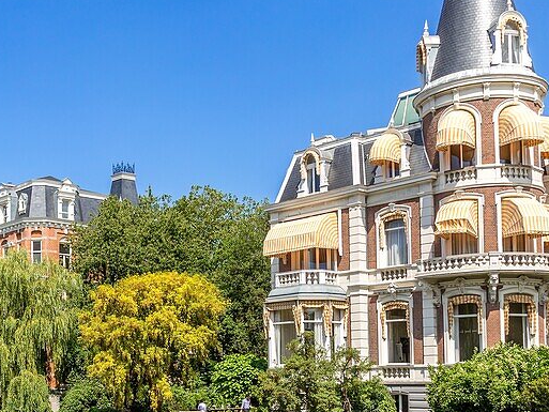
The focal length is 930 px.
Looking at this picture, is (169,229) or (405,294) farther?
(169,229)

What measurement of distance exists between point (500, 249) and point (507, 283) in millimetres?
1339

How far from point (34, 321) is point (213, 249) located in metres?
15.7

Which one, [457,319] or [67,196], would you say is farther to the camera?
[67,196]

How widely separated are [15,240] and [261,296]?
27.1m

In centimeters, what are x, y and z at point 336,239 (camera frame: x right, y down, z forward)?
(284, 155, 4378)

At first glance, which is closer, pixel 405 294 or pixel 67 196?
pixel 405 294

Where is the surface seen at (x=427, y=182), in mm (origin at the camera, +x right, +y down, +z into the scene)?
(6459, -1004, 40622)

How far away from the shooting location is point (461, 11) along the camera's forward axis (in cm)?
4171

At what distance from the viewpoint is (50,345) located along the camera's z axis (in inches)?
1897

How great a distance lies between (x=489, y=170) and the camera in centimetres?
3884

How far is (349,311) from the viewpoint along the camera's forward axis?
142 ft

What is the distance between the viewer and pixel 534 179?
3954cm

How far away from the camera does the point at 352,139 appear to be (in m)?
45.1

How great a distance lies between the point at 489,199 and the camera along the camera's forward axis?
38.5 m

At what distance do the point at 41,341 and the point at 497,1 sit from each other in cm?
2765

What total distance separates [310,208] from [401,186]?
5747 millimetres

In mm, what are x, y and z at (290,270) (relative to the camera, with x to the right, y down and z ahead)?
(737, 3117, 45330)

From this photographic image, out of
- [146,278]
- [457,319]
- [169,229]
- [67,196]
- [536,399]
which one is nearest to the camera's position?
[536,399]

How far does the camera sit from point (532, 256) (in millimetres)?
37591

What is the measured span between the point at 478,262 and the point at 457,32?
10.4 m

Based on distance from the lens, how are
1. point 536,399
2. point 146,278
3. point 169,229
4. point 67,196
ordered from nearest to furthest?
1. point 536,399
2. point 146,278
3. point 169,229
4. point 67,196

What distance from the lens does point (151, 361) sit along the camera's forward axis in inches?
1774
